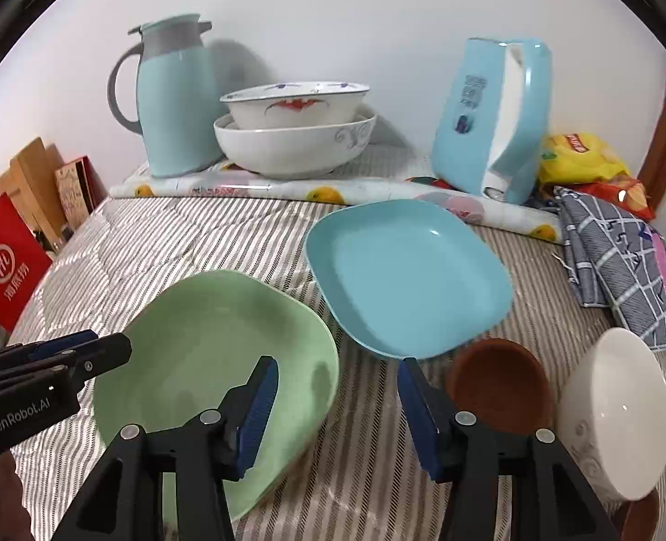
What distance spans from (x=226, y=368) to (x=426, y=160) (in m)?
0.371

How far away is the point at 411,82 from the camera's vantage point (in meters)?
0.337

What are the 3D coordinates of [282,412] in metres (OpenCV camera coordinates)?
(-0.028, 0.077, 0.138)

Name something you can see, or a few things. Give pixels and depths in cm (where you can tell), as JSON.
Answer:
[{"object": "blue plate", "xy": [405, 277], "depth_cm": 21.5}, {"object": "brown bowl", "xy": [499, 387], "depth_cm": 14.4}, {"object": "striped bed cover", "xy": [360, 483], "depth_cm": 12.1}, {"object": "white bowl", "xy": [616, 419]}]

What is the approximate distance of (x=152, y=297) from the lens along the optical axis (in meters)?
0.207

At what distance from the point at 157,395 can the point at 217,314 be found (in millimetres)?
68

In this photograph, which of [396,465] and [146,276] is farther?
[146,276]

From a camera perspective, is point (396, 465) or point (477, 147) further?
point (477, 147)

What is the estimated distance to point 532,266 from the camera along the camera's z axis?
0.768 feet

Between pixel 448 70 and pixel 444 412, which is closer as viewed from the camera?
pixel 444 412

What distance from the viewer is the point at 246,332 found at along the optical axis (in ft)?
0.543

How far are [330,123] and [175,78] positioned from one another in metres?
0.216

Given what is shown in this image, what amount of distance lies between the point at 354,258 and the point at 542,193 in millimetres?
292

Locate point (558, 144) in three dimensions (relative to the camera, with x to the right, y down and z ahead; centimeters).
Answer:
(33.1, -19.7, 28.8)

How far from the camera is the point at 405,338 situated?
7.11 inches

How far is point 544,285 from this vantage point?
217 mm

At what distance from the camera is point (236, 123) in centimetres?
27.8

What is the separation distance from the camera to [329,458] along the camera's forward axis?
131 mm
